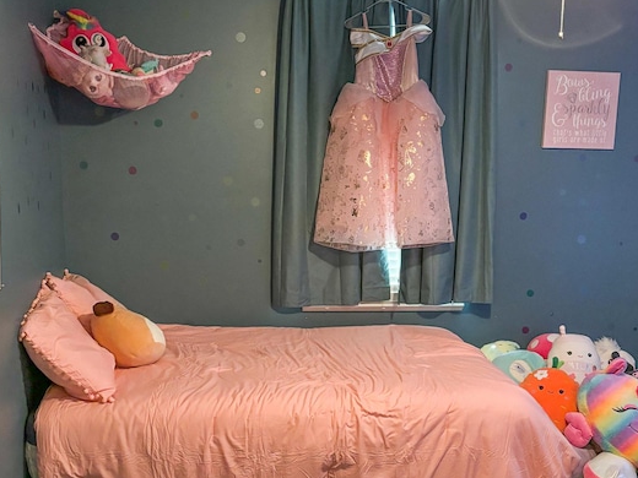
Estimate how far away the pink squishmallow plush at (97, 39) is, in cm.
367.8
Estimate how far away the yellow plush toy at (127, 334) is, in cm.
344.3
